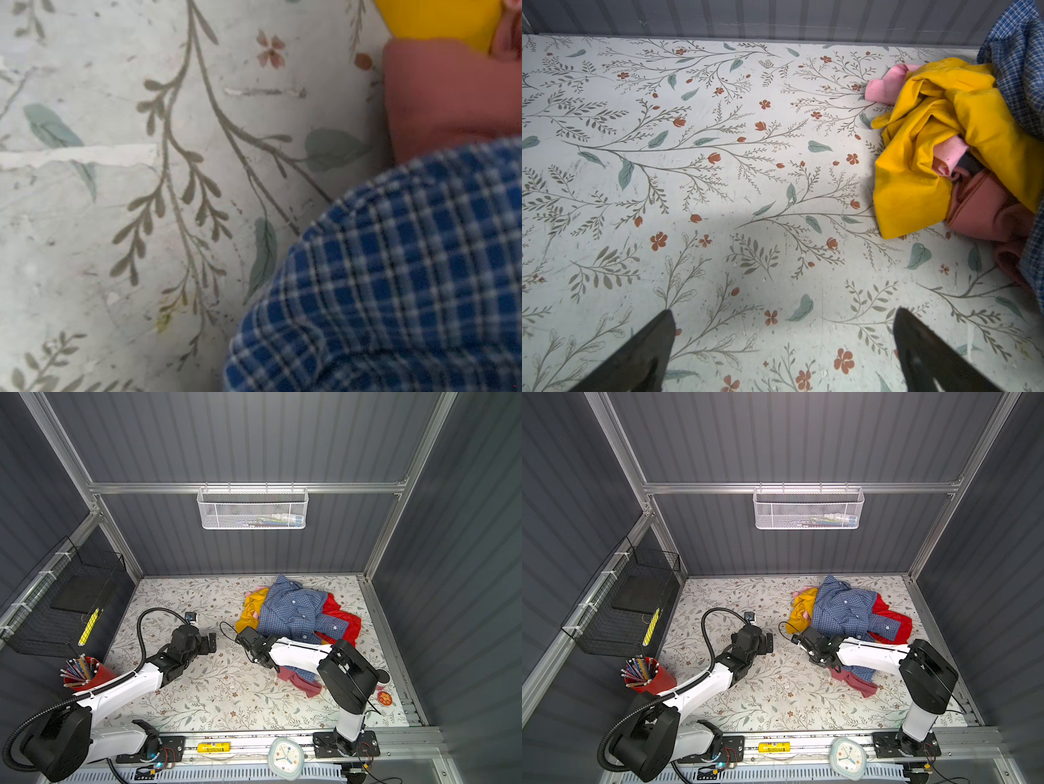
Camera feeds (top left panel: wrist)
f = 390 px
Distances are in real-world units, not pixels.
The straight-line distance between pixel [478, 37] and pixel [423, 196] is 4.5 in.
Pixel [349, 207] is at a depth of 3.1 in.
In camera coordinates, pixel [47, 255] has a depth of 4.2 in.
Pixel [423, 196] has a depth from the camera of 2.9 in.
The additional distance from the camera to pixel [478, 37], beyond pixel [239, 347], is 2.9 in.
